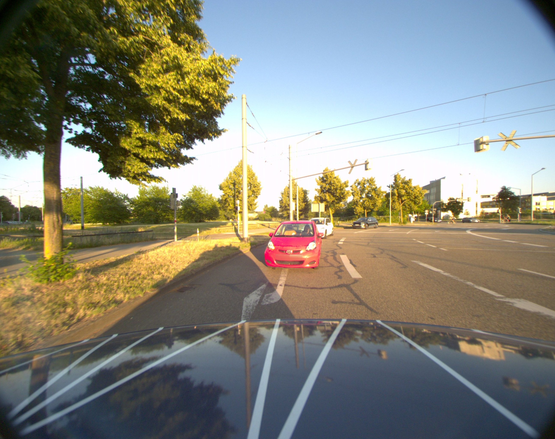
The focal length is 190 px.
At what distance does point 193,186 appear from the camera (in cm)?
4957

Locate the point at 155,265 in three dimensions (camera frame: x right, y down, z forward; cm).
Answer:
(-436, 154, 690)

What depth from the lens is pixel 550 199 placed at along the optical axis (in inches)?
1173

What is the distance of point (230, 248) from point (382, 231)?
1731 cm

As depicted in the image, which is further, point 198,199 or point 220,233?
point 198,199

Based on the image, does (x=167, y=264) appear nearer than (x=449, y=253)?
Yes

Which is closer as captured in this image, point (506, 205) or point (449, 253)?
point (449, 253)

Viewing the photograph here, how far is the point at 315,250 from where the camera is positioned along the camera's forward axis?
5.73 m

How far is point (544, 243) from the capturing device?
10.0 metres

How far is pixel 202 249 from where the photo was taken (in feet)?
31.3

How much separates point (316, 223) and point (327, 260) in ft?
28.3

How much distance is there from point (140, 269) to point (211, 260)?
7.11ft

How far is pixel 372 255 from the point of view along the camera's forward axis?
8190mm

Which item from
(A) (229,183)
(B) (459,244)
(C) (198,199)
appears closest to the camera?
(B) (459,244)

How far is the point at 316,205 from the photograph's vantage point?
25.9m

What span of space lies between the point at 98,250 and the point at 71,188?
80681 millimetres

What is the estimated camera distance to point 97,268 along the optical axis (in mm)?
6513

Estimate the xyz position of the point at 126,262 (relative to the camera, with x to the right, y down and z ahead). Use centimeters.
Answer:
(-569, 154, 728)

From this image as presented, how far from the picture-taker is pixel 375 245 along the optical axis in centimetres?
1106

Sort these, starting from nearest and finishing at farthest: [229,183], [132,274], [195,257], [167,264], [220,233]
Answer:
[132,274], [167,264], [195,257], [220,233], [229,183]

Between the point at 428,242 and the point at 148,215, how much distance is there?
50.6m

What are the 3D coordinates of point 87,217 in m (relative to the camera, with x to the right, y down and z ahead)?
(-39.10, -0.81, 39.80)

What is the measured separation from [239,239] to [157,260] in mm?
8184
